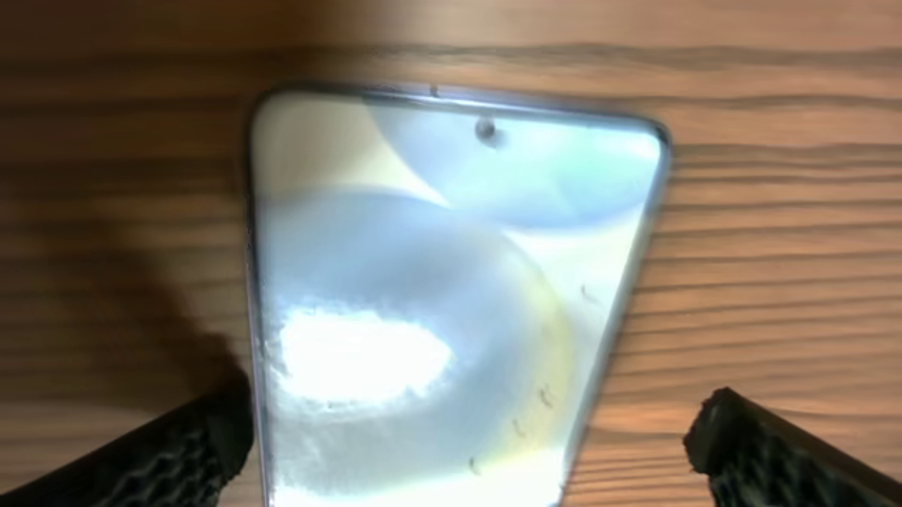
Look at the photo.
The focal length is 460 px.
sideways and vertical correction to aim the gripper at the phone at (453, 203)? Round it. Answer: 0 cm right, 4 cm up
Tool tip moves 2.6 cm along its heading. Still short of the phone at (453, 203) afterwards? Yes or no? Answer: no
